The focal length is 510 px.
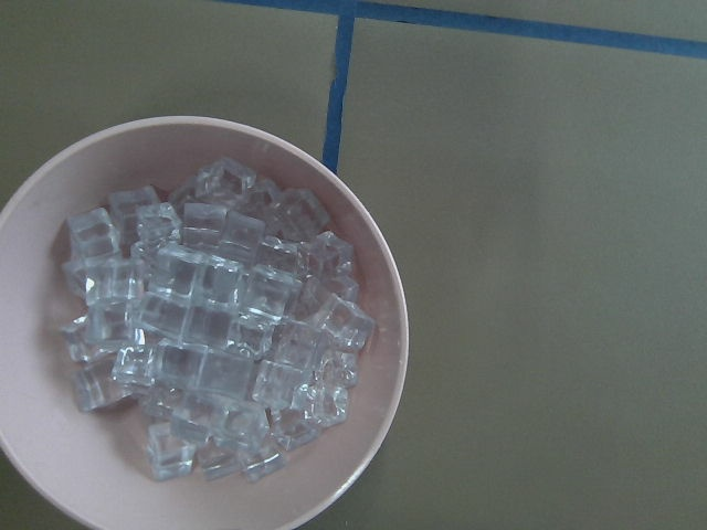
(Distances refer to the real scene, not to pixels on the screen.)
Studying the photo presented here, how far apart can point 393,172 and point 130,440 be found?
222mm

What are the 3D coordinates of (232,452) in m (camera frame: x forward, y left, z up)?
(0.280, 0.067, -0.104)

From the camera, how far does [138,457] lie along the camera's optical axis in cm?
28.4

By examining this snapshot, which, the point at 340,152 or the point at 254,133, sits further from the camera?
the point at 340,152

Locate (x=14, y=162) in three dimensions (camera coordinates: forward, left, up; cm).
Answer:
(32.4, 21.6, 6.4)

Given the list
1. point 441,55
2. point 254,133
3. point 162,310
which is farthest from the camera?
point 441,55

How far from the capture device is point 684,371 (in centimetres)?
33.0

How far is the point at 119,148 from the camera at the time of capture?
0.786 feet

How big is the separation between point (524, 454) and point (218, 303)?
22.0 centimetres

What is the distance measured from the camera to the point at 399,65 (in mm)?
319

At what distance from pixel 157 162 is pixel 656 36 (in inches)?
12.16

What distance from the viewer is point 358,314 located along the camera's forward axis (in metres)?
0.283

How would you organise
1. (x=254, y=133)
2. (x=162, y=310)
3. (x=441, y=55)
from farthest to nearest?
(x=441, y=55)
(x=162, y=310)
(x=254, y=133)

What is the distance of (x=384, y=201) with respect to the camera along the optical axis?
0.324 metres

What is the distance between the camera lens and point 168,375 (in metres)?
0.272

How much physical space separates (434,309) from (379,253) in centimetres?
10.2

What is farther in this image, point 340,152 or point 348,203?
point 340,152

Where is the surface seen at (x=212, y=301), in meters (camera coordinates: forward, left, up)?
(0.268, 0.075, -0.020)

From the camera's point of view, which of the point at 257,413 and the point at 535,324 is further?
the point at 535,324

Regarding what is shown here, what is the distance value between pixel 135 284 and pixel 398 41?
0.212m

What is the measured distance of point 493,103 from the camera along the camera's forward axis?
1.051ft

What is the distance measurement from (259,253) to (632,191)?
23.6cm

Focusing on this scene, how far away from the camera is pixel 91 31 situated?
12.55 inches
